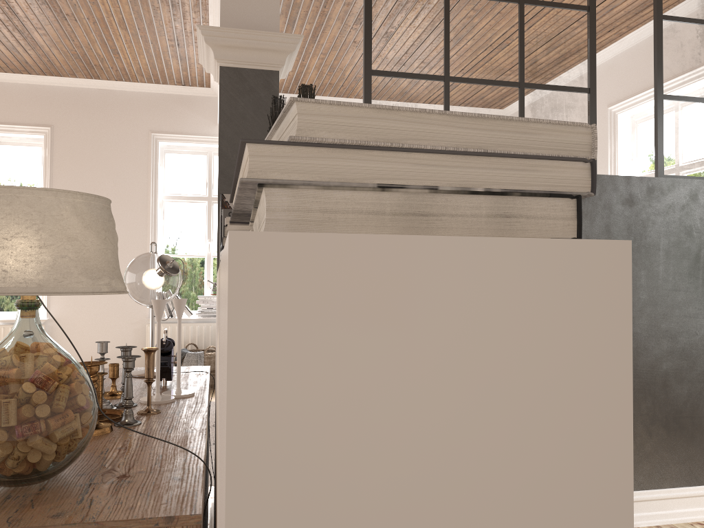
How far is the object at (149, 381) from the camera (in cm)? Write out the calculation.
Opposite edges: (149, 347), (148, 415)
Actual span ≈ 15.8 cm
Span in pixels = √((149 - 148)² + (415 - 347)²) = 68 px
Focal length ≈ 610 px
Distance = focal length · actual span / span in pixels = 610 · 15.8 / 68 = 141.7 cm
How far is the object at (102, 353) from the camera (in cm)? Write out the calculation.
Opposite edges: (108, 340), (102, 402)
Actual span ≈ 14.5 cm
Span in pixels = √((108 - 102)² + (402 - 340)²) = 62 px
Distance = focal length · actual span / span in pixels = 610 · 14.5 / 62 = 142.7 cm
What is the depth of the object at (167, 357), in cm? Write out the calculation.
Opposite edges: (166, 328), (165, 386)
Actual span ≈ 17.0 cm
Span in pixels = √((166 - 165)² + (386 - 328)²) = 58 px
Distance = focal length · actual span / span in pixels = 610 · 17.0 / 58 = 178.8 cm
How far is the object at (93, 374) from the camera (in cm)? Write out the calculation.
Opposite edges: (91, 359), (104, 434)
Actual span ≈ 15.2 cm
Span in pixels = √((104 - 91)² + (434 - 359)²) = 76 px
Distance = focal length · actual span / span in pixels = 610 · 15.2 / 76 = 122.0 cm
